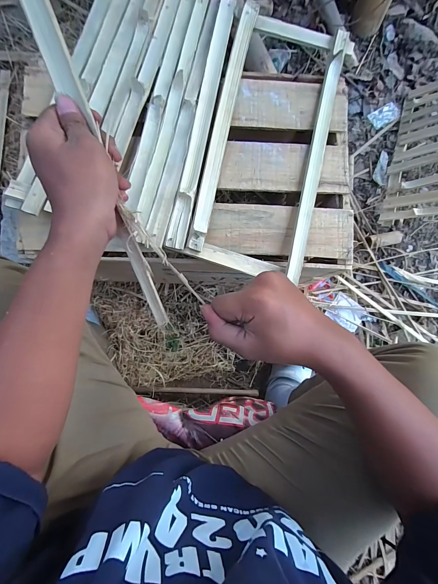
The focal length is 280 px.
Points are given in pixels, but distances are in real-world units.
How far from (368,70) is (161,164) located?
86.5 cm

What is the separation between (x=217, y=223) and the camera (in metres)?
0.493

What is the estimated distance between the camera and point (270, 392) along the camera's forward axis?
746 millimetres

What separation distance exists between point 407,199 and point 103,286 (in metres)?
0.895

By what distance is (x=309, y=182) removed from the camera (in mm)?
493

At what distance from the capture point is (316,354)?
242 millimetres

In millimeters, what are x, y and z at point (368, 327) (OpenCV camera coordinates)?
(443, 105, 824)

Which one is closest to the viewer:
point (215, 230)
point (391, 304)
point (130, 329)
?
point (215, 230)

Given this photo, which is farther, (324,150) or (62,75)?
(324,150)

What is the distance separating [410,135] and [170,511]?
1.125 m

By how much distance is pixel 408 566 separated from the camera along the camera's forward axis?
0.239m

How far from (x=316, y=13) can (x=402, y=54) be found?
0.312 meters

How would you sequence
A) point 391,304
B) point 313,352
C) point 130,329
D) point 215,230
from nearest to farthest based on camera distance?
point 313,352 → point 215,230 → point 130,329 → point 391,304

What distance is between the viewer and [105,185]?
0.818 ft

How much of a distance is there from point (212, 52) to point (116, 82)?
18.4 centimetres

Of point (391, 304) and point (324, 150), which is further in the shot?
point (391, 304)

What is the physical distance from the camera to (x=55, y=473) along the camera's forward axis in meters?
0.306

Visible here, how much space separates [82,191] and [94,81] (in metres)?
0.387

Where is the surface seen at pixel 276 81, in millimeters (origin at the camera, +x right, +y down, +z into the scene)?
(108, -394, 522)

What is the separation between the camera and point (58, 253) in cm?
23.6

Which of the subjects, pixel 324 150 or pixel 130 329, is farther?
pixel 130 329

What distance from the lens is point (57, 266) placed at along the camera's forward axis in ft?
0.776

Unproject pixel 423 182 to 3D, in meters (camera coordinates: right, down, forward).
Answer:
(0.575, -0.306, 0.782)
